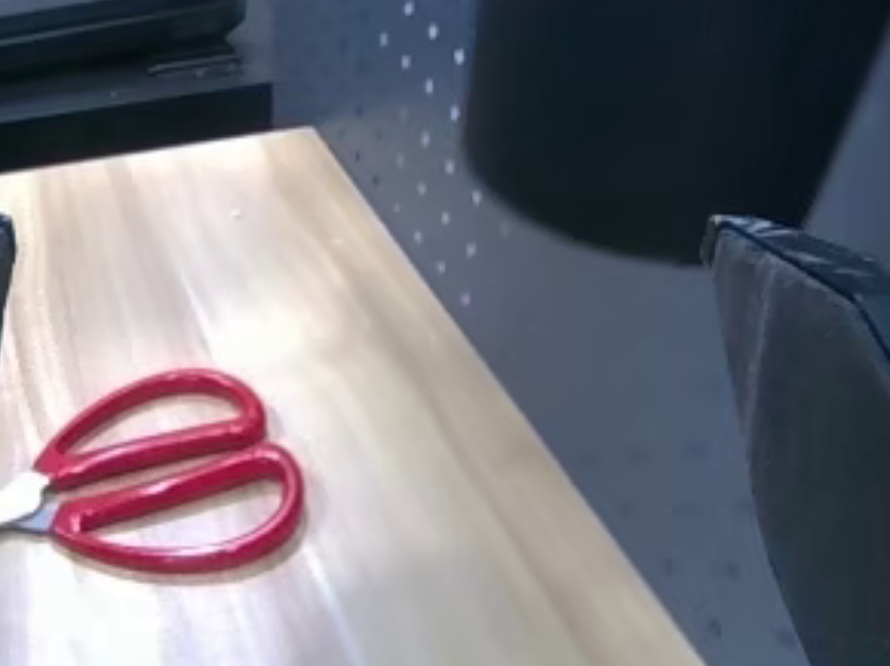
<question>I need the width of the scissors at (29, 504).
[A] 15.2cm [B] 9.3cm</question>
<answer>B</answer>
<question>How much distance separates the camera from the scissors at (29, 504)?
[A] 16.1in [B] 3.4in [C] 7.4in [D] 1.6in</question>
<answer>A</answer>
